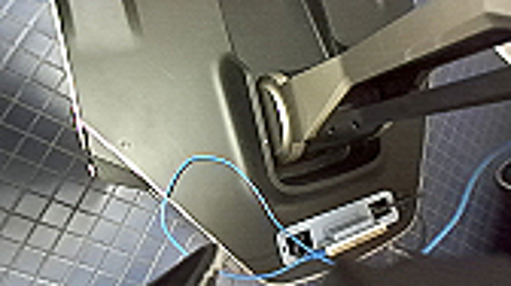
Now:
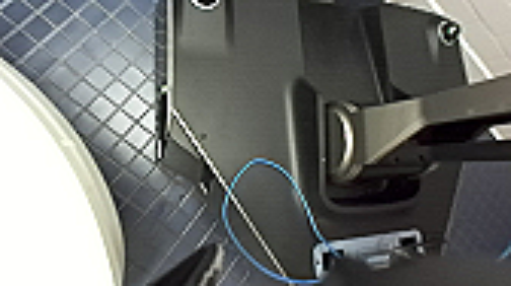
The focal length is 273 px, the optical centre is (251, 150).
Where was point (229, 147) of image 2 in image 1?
[158, 150]
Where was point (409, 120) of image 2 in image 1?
[334, 83]
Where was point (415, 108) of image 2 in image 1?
[337, 68]
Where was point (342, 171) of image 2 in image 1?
[286, 150]
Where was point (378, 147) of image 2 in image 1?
[312, 118]
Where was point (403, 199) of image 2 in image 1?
[364, 163]
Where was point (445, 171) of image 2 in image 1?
[404, 125]
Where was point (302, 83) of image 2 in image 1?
[229, 61]
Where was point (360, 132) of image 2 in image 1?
[292, 105]
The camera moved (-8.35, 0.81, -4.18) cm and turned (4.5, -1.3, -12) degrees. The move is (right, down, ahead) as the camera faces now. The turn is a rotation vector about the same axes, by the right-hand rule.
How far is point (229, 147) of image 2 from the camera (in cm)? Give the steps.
Match in image 1: (158, 150)
Lens distortion: small
With the camera's turn undone = (158, 150) rotated by (-4.5, 1.3, 12) degrees = (165, 153)
Shift in x = 165 − 229 = -64 px
Pixels from centre = 165 − 251 = -86 px
Depth = (focal length × move right − pixels from centre × move ahead) / shift = (273 × (-8.35) − (-86) × (-4.18)) / (-64) = (-2279.55 − 359.48) / (-64) = -2639.03 / (-64) = 41.2 cm
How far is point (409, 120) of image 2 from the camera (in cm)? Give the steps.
Match in image 1: (334, 83)
Lens distortion: small
With the camera's turn undone = (334, 83) rotated by (-4.5, 1.3, 12) degrees = (349, 124)
Shift in x = 349 − 409 = -60 px
Pixels from centre = 349 − 251 = 98 px
Depth = (focal length × move right − pixels from centre × move ahead) / shift = (273 × (-8.35) − 98 × (-4.18)) / (-60) = (-2279.55 − (-409.64)) / (-60) = -1869.91 / (-60) = 31.2 cm
